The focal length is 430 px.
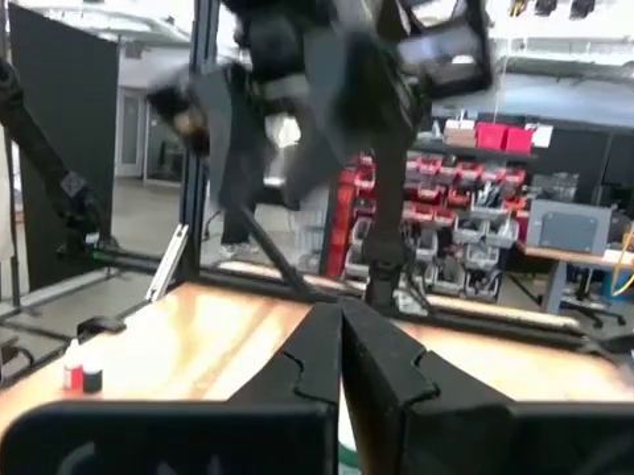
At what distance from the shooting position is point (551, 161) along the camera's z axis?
399.4 cm

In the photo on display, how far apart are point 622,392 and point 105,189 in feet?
9.669

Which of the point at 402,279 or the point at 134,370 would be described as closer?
the point at 134,370

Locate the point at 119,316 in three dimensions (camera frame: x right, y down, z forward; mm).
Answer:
(-289, 115, 611)

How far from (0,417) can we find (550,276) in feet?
8.481

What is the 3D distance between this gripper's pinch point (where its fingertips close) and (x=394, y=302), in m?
0.660

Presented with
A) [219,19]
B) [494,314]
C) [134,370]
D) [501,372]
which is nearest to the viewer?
[134,370]

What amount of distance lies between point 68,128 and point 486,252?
242.0 cm

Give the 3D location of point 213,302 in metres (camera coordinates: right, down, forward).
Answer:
(-0.174, 0.109, 0.710)

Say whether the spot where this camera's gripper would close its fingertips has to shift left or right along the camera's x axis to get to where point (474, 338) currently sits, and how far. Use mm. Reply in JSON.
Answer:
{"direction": "right", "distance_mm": 250}

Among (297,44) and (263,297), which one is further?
(263,297)

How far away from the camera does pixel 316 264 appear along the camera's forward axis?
2.837 metres

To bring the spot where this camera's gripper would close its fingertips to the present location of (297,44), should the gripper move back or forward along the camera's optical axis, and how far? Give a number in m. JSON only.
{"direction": "forward", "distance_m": 0.095}

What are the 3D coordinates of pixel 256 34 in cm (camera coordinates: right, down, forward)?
(-2.9, -9.9, 20.7)

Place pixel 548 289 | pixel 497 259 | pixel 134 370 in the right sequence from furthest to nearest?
pixel 548 289 → pixel 497 259 → pixel 134 370

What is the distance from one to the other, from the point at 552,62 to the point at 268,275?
446.4 cm

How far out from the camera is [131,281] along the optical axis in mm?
3031

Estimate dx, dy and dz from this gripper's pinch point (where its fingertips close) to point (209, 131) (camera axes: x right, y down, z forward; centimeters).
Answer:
(-6.1, -7.4, 11.1)

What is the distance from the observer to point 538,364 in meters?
0.639

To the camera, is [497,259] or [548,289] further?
[548,289]

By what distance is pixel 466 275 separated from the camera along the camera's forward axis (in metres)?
2.203

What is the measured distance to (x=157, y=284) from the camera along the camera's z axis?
70.5cm

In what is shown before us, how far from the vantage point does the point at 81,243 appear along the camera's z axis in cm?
81.7

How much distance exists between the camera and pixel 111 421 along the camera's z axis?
0.034m

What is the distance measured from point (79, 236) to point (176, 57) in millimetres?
4390

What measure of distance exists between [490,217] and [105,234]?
180.5cm

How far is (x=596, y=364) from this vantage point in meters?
0.667
